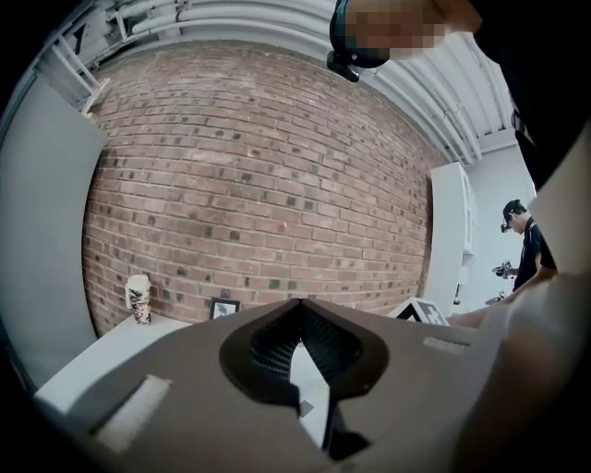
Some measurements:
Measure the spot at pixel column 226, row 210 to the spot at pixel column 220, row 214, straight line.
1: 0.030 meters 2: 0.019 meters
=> 1: 0.030 meters
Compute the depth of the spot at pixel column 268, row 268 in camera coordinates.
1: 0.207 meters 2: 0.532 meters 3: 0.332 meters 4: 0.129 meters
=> 2: 0.532 meters
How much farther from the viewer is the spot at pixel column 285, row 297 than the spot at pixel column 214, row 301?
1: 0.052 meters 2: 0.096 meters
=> 2: 0.096 meters
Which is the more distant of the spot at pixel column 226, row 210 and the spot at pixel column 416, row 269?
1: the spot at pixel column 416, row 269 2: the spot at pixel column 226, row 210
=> 1: the spot at pixel column 416, row 269
